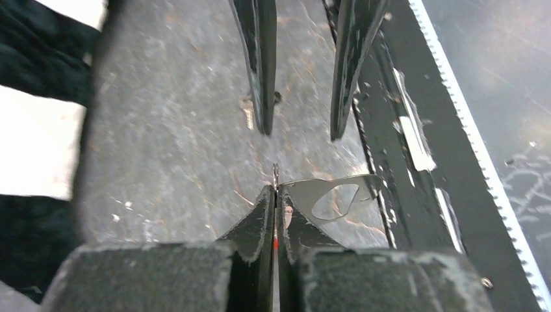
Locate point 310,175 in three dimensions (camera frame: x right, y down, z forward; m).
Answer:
(0.038, 0.024, 0.352)

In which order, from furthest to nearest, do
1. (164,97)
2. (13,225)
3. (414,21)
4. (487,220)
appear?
(164,97)
(414,21)
(13,225)
(487,220)

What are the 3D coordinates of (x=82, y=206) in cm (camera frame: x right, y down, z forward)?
(-29.0, 7.3, 40.9)

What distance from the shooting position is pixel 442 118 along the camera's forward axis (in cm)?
33.6

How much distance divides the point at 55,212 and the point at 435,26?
55.3 cm

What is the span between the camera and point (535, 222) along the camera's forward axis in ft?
0.929

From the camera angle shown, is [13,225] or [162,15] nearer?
[13,225]

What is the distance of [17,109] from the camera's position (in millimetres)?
357

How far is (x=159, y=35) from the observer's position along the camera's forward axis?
48.8cm

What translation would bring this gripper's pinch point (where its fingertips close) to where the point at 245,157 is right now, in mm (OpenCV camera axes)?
(-44, -18, 229)

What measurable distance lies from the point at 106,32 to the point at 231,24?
252 mm

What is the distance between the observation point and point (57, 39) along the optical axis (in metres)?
0.408

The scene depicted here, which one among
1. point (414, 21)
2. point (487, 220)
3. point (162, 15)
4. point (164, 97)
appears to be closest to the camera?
point (487, 220)

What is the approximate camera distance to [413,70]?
36.3 centimetres

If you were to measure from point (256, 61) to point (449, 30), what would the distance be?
1.242 ft

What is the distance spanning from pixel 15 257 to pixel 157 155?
0.189 meters

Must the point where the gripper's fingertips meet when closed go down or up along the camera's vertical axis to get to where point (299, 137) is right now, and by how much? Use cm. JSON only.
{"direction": "up", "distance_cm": 4.4}

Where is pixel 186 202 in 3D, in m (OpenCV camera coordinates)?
(-0.125, 0.061, 0.376)

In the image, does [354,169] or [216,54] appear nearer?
[354,169]

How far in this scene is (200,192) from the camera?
37.6cm

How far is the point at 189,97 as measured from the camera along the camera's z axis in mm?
431

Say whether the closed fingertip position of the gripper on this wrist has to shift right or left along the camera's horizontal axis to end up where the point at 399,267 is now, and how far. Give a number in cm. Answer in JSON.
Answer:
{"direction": "right", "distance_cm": 1.6}

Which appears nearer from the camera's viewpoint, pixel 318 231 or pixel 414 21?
pixel 318 231

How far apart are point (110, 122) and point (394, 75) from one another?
43.4 cm

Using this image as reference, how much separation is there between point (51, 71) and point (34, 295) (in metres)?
0.293

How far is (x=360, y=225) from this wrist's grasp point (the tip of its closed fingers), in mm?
205

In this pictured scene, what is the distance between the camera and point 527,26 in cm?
35.0
